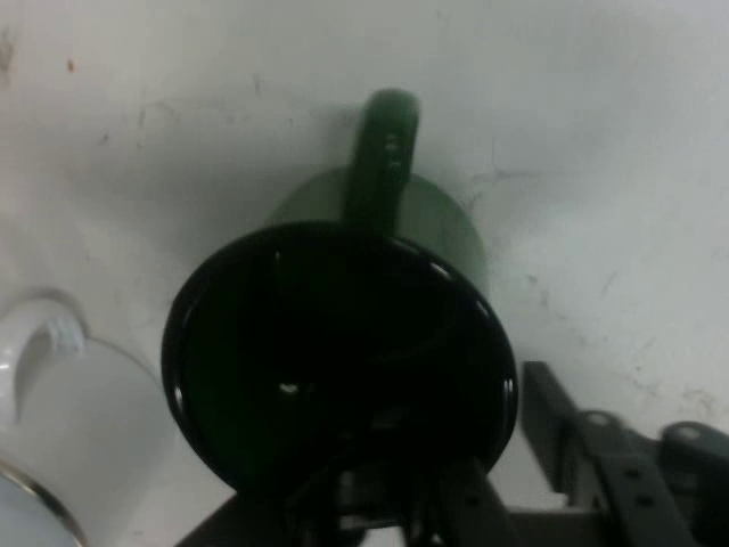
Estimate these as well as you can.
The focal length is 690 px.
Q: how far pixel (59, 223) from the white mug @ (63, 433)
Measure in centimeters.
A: Roughly 8.1 cm.
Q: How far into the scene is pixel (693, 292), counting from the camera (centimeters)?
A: Estimated at 24.6 cm.
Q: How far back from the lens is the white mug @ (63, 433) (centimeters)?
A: It's 24.4 cm away.
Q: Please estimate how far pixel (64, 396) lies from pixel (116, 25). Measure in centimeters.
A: About 13.4 cm, straight-line.
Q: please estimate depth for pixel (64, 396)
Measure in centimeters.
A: Around 25.7 cm.
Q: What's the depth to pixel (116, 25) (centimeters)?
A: It's 23.5 cm away.
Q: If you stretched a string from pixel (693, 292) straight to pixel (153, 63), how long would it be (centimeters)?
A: approx 20.5 cm
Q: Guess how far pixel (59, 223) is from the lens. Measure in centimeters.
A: Close to 27.0 cm.
